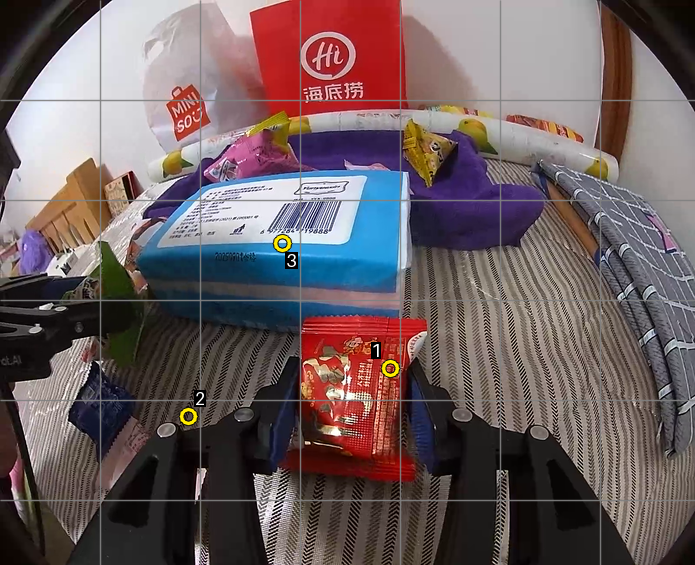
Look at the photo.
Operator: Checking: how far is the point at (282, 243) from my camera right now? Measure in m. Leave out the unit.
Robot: 0.106
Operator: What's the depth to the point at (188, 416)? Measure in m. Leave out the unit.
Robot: 0.113
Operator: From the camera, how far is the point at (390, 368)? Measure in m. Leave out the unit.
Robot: 0.096
